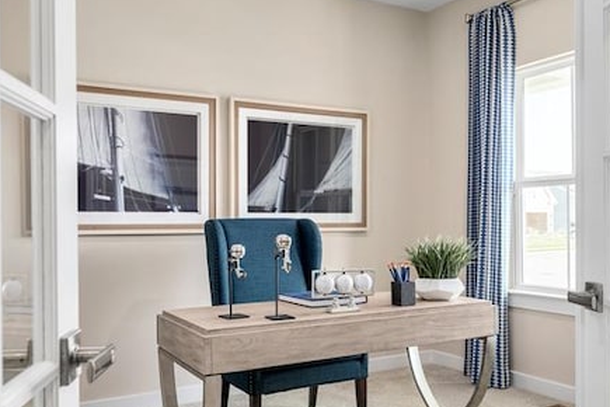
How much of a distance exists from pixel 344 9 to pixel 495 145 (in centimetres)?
149

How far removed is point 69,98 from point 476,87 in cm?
339

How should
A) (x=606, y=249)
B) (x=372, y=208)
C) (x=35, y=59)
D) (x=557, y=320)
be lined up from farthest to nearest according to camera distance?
(x=372, y=208) > (x=557, y=320) > (x=606, y=249) > (x=35, y=59)

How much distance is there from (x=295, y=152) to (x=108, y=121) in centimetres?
124

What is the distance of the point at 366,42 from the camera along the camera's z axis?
4.25 m

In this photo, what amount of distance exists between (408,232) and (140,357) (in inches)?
86.7

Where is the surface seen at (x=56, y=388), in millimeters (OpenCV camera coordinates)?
(-370, 276, 844)

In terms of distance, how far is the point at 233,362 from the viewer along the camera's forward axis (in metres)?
1.99

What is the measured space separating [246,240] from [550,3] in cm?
239

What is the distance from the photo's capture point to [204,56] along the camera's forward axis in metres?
3.67

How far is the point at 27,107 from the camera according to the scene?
2.44 feet

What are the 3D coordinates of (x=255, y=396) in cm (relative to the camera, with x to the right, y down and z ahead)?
(-22, 87, 252)

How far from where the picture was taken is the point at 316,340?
217 cm

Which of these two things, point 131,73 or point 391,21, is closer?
point 131,73

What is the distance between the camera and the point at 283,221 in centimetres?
320

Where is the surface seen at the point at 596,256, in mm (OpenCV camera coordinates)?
(685, 124, 1296)

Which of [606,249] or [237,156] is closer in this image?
[606,249]

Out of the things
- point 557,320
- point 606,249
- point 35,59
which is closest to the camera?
point 35,59

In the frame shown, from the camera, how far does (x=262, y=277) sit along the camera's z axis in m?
3.02

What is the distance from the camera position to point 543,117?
366 centimetres

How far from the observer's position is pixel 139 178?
3445mm

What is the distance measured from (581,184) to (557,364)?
2.48m

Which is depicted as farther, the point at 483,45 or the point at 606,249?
the point at 483,45
